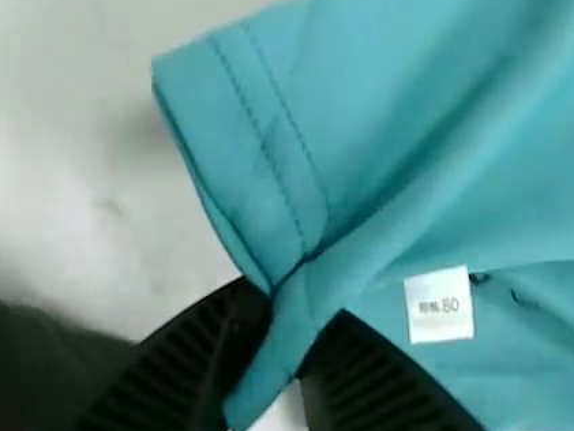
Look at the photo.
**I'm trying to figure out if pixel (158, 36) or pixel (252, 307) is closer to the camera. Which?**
Pixel (252, 307), by the look of it.

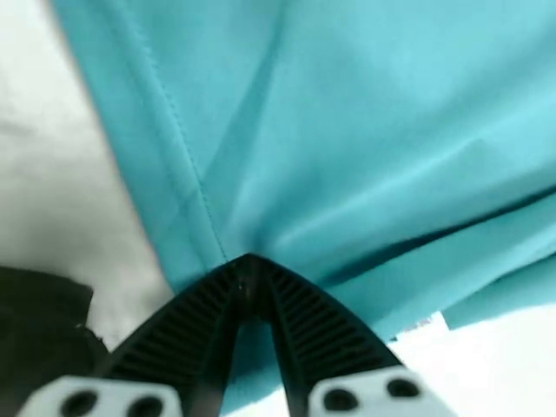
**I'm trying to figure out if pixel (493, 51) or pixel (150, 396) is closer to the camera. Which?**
Pixel (150, 396), by the look of it.

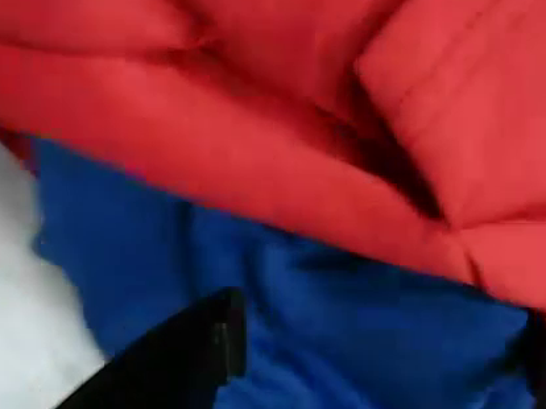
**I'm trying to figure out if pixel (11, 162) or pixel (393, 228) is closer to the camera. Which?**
Pixel (393, 228), by the look of it.

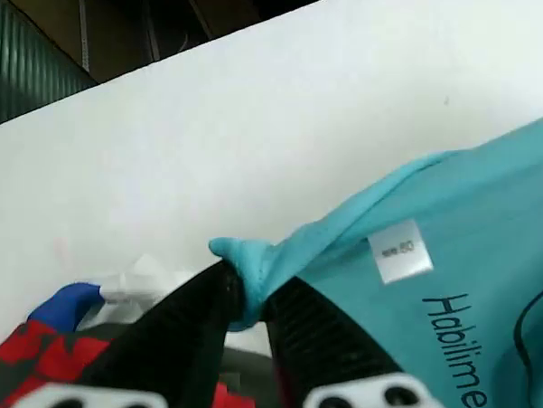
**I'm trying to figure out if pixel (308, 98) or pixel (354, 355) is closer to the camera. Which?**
Pixel (354, 355), by the look of it.

